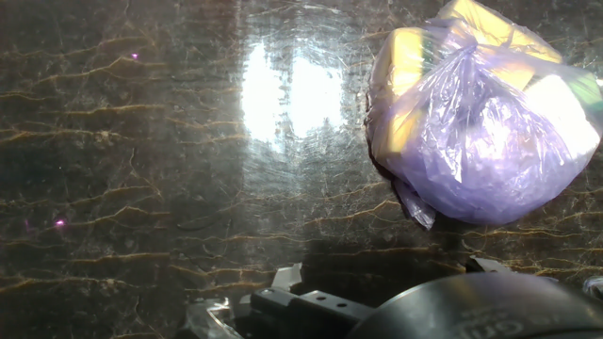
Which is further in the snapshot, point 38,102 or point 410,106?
point 38,102

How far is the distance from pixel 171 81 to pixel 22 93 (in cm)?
14.8

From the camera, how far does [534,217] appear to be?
0.424 metres

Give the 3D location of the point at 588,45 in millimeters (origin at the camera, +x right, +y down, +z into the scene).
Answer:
(277, -125, 422)

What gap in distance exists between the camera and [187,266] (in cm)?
42.5

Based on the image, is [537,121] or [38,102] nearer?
[537,121]

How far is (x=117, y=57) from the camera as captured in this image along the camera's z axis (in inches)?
16.58

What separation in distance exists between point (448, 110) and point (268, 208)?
0.198m

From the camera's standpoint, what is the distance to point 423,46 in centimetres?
33.2

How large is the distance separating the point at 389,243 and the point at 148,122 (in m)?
0.267

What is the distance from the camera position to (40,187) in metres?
0.422

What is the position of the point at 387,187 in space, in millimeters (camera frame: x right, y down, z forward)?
(79, 15, 424)

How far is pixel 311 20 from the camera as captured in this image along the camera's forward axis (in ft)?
1.381

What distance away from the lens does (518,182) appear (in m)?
0.303

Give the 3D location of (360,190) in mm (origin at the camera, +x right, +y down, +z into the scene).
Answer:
(52, 18, 424)

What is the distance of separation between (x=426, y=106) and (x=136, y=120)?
27.8 cm

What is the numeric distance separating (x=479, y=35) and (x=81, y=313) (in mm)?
439

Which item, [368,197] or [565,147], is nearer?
[565,147]

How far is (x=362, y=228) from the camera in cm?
42.4

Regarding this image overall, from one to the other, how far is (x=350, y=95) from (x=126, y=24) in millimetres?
230

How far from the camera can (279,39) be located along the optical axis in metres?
0.421
